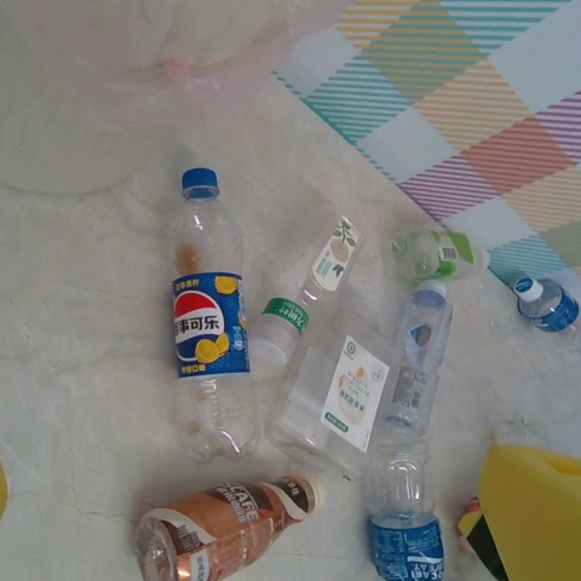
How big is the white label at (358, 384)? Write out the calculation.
Real size: about 8.4 cm
Opposite edges: (342, 437), (369, 352)
Size in the image = sqrt((369 - 342)^2 + (437 - 352)^2) = 89 px
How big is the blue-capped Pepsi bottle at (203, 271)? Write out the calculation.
Real size: about 22.8 cm
Opposite edges: (194, 168), (221, 454)
Size in the image = sqrt((221 - 194)^2 + (454 - 168)^2) = 287 px
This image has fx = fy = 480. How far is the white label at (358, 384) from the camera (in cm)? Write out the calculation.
Depth = focal length * real size / size in the image = 480 * 8.4 / 89 = 45.3 cm
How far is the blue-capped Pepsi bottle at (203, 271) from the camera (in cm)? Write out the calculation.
Depth = focal length * real size / size in the image = 480 * 22.8 / 287 = 38.1 cm
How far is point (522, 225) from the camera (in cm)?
62.9
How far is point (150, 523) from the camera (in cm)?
31.5
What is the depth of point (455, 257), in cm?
54.8
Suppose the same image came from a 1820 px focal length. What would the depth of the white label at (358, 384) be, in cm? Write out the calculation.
Depth = focal length * real size / size in the image = 1820 * 8.4 / 89 = 171.8 cm
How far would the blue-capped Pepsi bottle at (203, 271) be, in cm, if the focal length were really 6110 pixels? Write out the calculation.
Depth = focal length * real size / size in the image = 6110 * 22.8 / 287 = 485.4 cm
